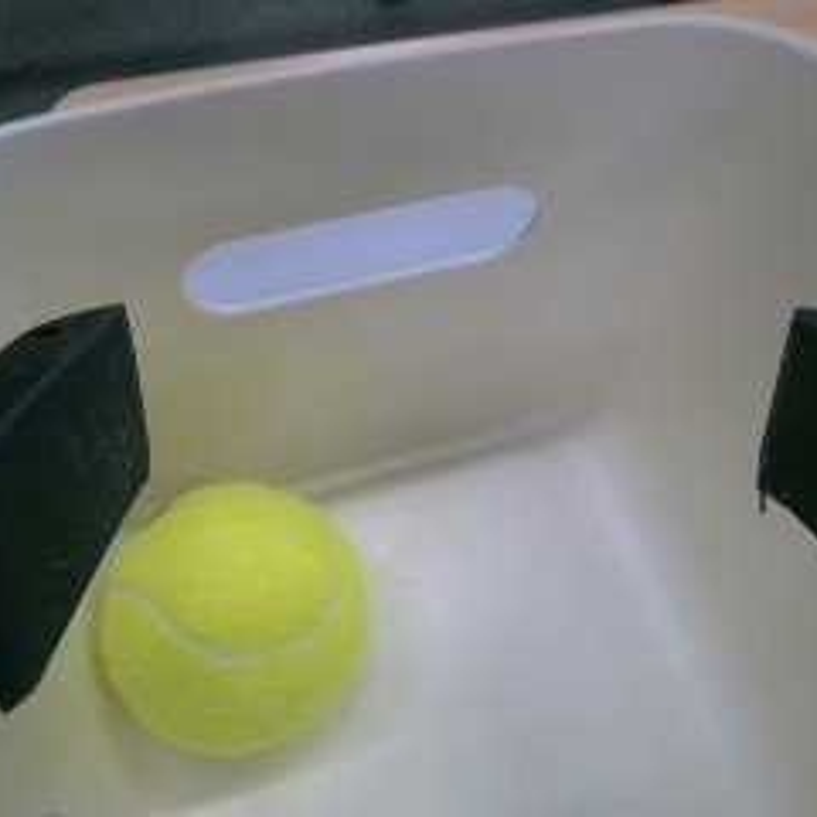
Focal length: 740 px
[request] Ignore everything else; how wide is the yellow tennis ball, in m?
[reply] It measures about 0.069m.
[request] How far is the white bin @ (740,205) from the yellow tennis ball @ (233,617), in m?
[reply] It's about 0.152m.
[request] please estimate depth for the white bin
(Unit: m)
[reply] Approximately 0.165m.
